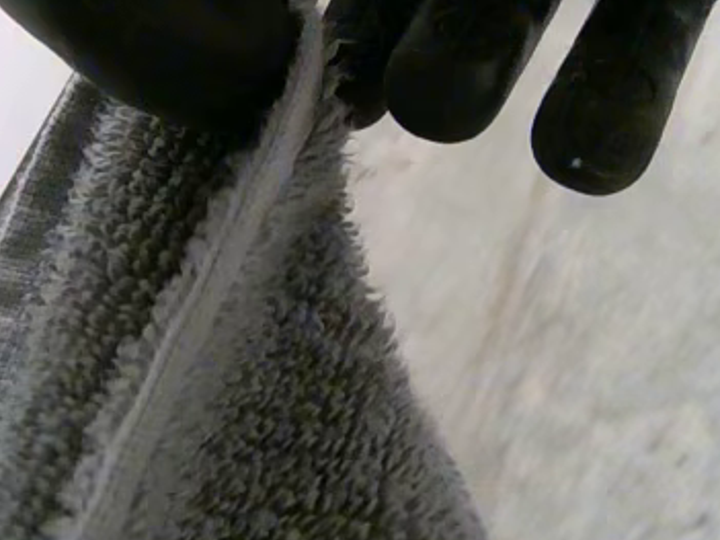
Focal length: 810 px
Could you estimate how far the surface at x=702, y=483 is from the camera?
approx. 24.4 inches
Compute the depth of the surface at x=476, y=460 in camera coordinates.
approx. 26.4 inches
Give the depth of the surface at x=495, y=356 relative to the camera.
approx. 27.5 inches
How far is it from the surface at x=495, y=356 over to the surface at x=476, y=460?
approx. 3.4 inches
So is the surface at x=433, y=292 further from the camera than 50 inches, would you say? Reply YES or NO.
NO
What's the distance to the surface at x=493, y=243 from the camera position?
approx. 28.9 inches
